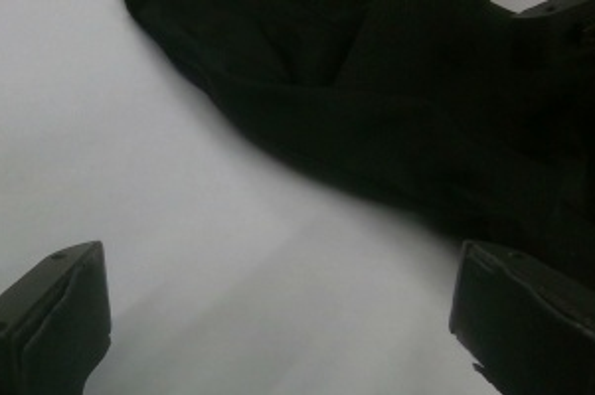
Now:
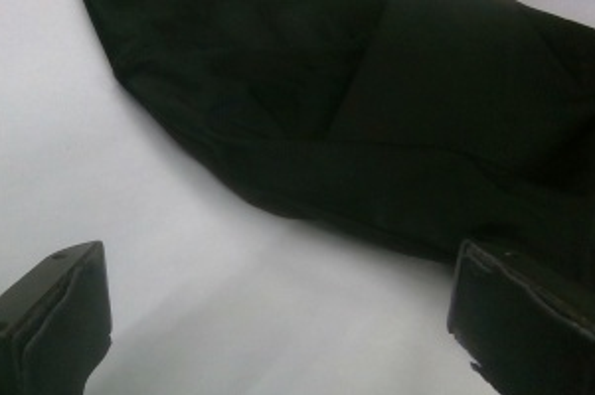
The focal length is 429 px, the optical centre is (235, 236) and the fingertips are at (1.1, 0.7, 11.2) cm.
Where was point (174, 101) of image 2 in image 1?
[183, 30]
